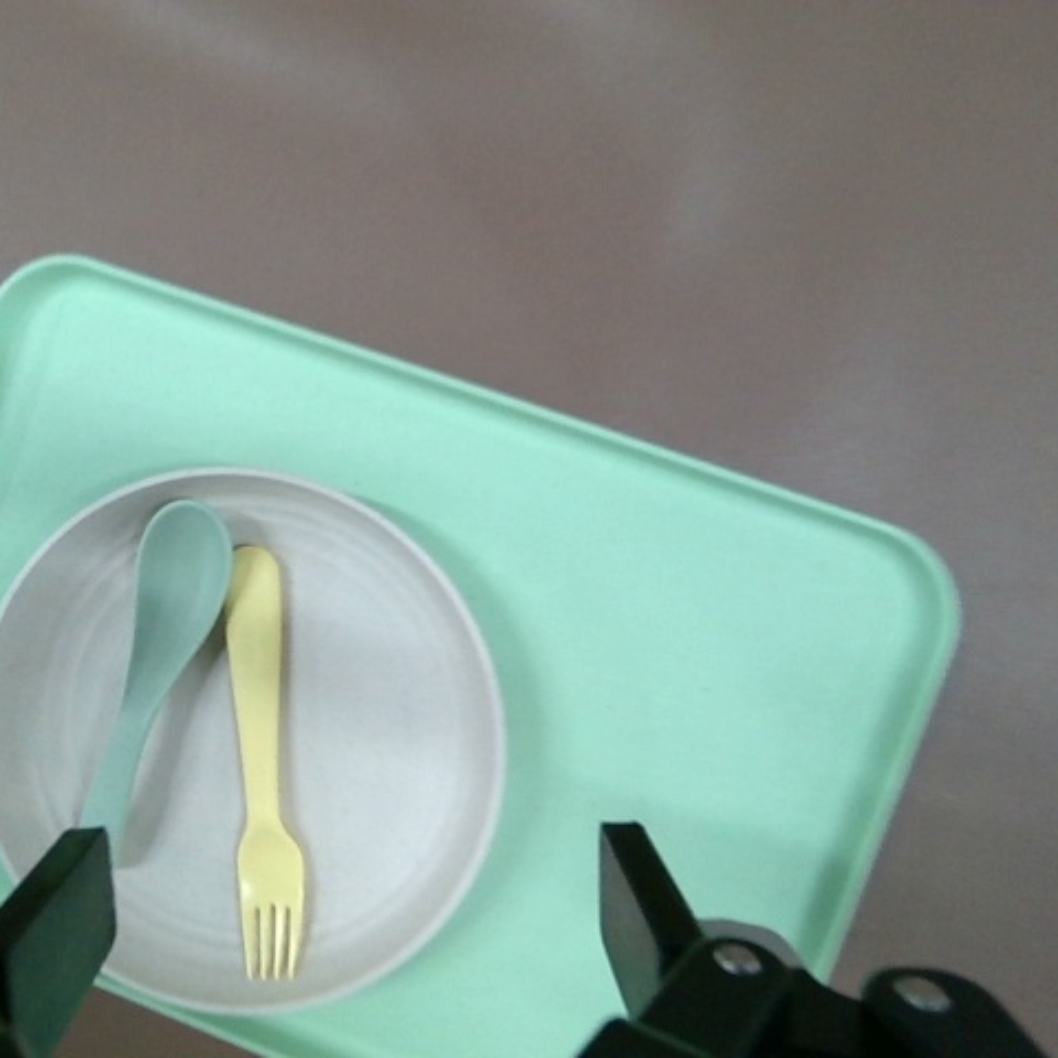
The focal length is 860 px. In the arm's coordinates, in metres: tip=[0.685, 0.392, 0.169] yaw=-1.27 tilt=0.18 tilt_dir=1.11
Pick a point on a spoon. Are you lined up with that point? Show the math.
Spoon: at (184, 549)
Spot straight below the gripper: (435, 694)
Error right in the image ≈ -0.090 m
Error up in the image ≈ 0.055 m
Image right, in the arm's axes = (cos(yaw), sin(yaw)) = (cos(-1.27), sin(-1.27)) = (0.296, -0.955)
Image up, in the arm's axes = (-sin(yaw), cos(yaw)) = (0.955, 0.296)
Move = error right × image right + error up × image up = -0.090 × (0.296, -0.955) + 0.055 × (0.955, 0.296) = (0.026, 0.102) m
Target = tip + move = (0.685, 0.392) + (0.026, 0.102) = (0.711, 0.494) m
Length of the move = √(0.026² + 0.102²) = 0.105 m
Lined up (within 0.02 m)? 0.105 ≥ 0.02, so no
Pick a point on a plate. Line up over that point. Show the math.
Plate: at (391, 728)
Spot straight below the gripper: (435, 694)
Error right in the image ≈ -0.017 m
Error up in the image ≈ -0.014 m
Image right, in the arm's axes = (cos(yaw), sin(yaw)) = (cos(-1.27), sin(-1.27)) = (0.296, -0.955)
Image up, in the arm's axes = (-sin(yaw), cos(yaw)) = (0.955, 0.296)
Move = error right × image right + error up × image up = -0.017 × (0.296, -0.955) + (-0.014) × (0.955, 0.296) = (-0.018, 0.012) m
Target = tip + move = (0.685, 0.392) + (-0.018, 0.012) = (0.667, 0.404) m
Length of the move = √((-0.018)² + 0.012²) = 0.022 m
Lined up to begin with (within 0.02 m)? 0.022 ≥ 0.02, so no
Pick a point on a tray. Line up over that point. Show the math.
Tray: at (724, 649)
Spot straight below the gripper: (435, 694)
Error right in the image ≈ 0.107 m
Error up in the image ≈ 0.016 m
Image right, in the arm's axes = (cos(yaw), sin(yaw)) = (cos(-1.27), sin(-1.27)) = (0.296, -0.955)
Image up, in the arm's axes = (-sin(yaw), cos(yaw)) = (0.955, 0.296)
Move = error right × image right + error up × image up = 0.107 × (0.296, -0.955) + 0.016 × (0.955, 0.296) = (0.047, -0.097) m
Target = tip + move = (0.685, 0.392) + (0.047, -0.097) = (0.732, 0.295) m
Length of the move = √(0.047² + (-0.097)²) = 0.108 m
Lined up to begin with (within 0.02 m)? 0.108 ≥ 0.02, so no
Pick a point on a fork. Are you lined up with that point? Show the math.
Fork: at (267, 858)
Spot straight below the gripper: (435, 694)
Error right in the image ≈ -0.063 m
Error up in the image ≈ -0.062 m
Image right, in the arm's axes = (cos(yaw), sin(yaw)) = (cos(-1.27), sin(-1.27)) = (0.296, -0.955)
Image up, in the arm's axes = (-sin(yaw), cos(yaw)) = (0.955, 0.296)
Move = error right × image right + error up × image up = -0.063 × (0.296, -0.955) + (-0.062) × (0.955, 0.296) = (-0.078, 0.042) m
Target = tip + move = (0.685, 0.392) + (-0.078, 0.042) = (0.607, 0.434) m
Length of the move = √((-0.078)² + 0.042²) = 0.089 m
Lined up (within 0.02 m)? 0.089 ≥ 0.02, so no
